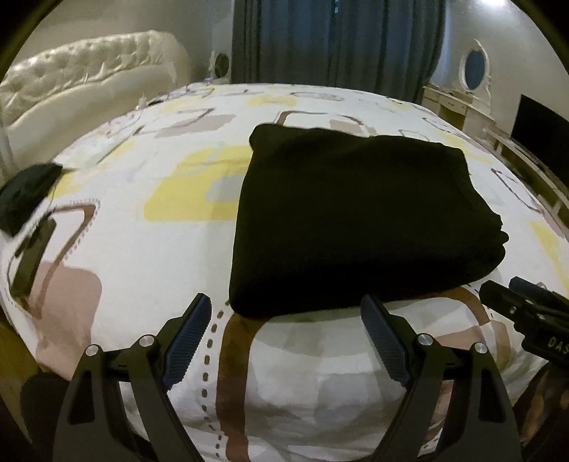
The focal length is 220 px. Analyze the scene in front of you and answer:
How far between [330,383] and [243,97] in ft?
3.247

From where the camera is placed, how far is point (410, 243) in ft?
0.449

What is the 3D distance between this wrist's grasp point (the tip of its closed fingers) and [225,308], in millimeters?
49

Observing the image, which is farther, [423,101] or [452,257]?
[423,101]

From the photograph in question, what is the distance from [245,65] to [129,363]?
327.0 cm

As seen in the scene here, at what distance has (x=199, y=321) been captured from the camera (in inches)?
3.76

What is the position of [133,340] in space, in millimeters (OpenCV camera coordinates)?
(-116, 78, 122)

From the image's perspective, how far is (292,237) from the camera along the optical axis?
13.1cm

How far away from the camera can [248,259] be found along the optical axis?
0.127 meters

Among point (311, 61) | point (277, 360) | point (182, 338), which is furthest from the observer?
point (311, 61)

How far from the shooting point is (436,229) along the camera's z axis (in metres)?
0.150

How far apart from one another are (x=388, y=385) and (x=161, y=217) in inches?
10.59

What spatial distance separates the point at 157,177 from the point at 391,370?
1.196ft

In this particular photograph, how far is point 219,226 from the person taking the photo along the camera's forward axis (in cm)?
21.4

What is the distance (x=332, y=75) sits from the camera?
2.281 meters

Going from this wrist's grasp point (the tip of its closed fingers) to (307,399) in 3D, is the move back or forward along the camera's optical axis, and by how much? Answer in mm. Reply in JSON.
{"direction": "back", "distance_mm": 26}

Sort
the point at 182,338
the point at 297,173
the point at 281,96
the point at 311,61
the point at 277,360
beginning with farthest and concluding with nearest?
the point at 311,61, the point at 281,96, the point at 297,173, the point at 277,360, the point at 182,338

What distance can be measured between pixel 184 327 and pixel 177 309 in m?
0.080

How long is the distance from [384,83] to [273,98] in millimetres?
2611

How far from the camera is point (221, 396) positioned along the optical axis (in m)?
0.102

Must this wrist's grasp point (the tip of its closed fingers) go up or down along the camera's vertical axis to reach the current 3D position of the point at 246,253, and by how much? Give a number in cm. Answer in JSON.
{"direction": "up", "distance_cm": 2.5}

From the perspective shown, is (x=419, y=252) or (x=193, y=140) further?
(x=193, y=140)

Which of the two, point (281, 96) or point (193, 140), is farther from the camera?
point (281, 96)

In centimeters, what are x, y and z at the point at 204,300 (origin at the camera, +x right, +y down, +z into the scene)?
(-4.2, 3.2, 10.3)

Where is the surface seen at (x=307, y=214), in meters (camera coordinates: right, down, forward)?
(0.014, -0.016, 0.144)

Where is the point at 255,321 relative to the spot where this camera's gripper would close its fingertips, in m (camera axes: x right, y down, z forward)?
(-0.021, 0.023, 0.011)

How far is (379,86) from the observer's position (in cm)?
229.5
